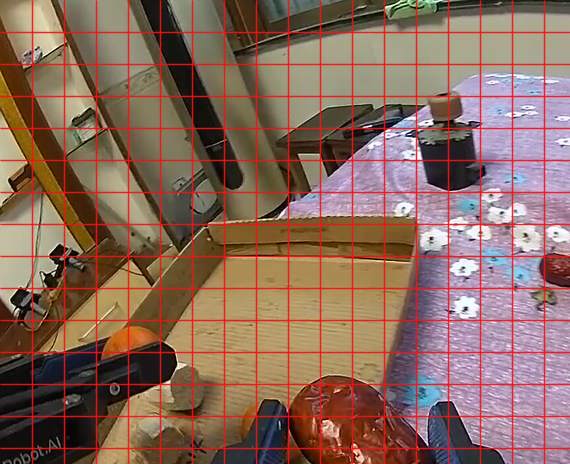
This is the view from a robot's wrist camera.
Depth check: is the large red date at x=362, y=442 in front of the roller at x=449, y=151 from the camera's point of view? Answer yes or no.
Yes
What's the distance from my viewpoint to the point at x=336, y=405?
10.5 cm
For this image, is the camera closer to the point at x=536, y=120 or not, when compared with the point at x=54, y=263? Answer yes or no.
Yes
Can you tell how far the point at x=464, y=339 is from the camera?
23.9 cm
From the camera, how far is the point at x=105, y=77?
182.5 cm
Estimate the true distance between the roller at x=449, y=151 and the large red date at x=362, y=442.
33.5 cm
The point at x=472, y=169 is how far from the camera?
37.1 cm
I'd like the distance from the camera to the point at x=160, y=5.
157.8 cm
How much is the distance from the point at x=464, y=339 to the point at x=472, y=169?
19.8 cm
